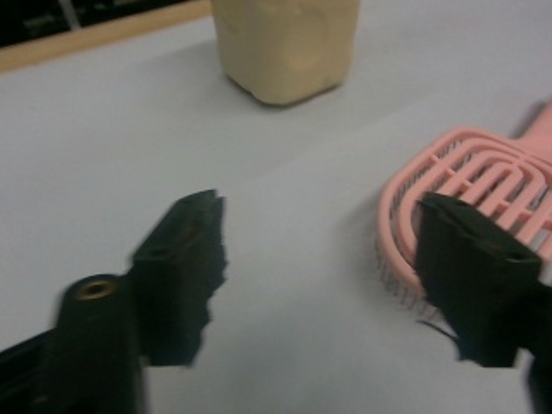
how far is the hairbrush at (x=495, y=180) from the cup at (x=287, y=45) in real life
Measure in inches.
Answer: 5.5
How far back from the lens is pixel (x=233, y=23), in inches?
Answer: 9.5
Range to the hairbrush at (x=495, y=180), in inches?
Answer: 7.1
i need the depth for the cup at (x=287, y=45)
Measure in inches.
Answer: 9.0
Pixel (x=323, y=159) or pixel (x=444, y=69): which one is nearer the camera?
Answer: pixel (x=323, y=159)
Is the camera more than 3 in away from pixel (x=301, y=340)? Yes or no?
Answer: yes
For this image, determine the depth of pixel (x=361, y=52). Measure in inches.
Answer: 12.7
